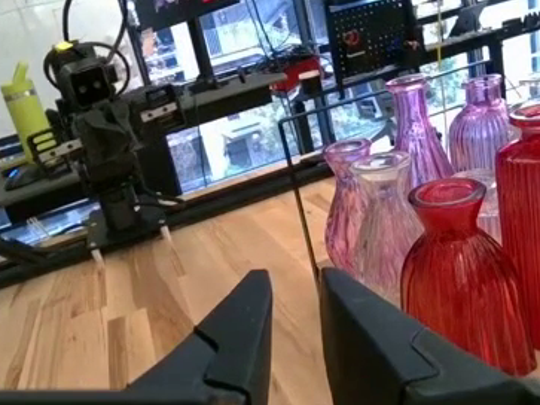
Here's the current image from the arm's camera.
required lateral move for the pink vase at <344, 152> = right
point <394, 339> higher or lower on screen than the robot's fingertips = lower
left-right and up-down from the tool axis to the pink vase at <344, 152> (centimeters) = 5.8 right and 3.1 down
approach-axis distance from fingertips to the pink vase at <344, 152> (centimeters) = 24.5
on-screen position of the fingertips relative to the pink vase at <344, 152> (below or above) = below
